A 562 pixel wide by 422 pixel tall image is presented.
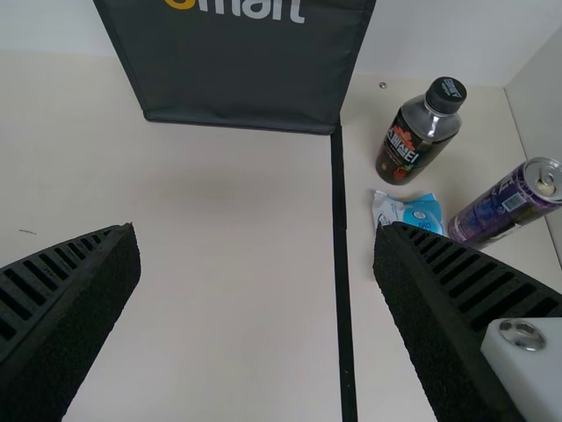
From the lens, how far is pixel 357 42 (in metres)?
0.396

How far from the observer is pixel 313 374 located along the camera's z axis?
393 millimetres

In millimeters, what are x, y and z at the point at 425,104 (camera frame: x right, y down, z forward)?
(166, -123, 396)

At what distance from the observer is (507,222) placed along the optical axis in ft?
1.291

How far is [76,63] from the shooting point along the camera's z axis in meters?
0.556

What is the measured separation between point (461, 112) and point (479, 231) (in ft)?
0.824

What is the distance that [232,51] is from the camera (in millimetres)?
409

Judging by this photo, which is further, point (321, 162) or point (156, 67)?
point (321, 162)

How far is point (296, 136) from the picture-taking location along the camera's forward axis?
1.738 feet

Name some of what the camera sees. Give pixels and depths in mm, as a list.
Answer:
- blue-white packet (408, 211): 432 mm
- bottle (418, 133): 407 mm
- purple can (505, 208): 382 mm

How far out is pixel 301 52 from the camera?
409mm

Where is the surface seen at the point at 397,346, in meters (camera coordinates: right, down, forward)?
(0.139, 0.164, 0.414)

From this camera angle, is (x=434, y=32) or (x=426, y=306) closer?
(x=426, y=306)

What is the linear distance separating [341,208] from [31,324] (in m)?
0.439

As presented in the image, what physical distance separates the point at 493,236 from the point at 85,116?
0.592 m

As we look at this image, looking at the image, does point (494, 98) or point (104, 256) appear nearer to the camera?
point (104, 256)

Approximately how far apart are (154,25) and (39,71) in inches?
11.70

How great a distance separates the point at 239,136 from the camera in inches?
20.50
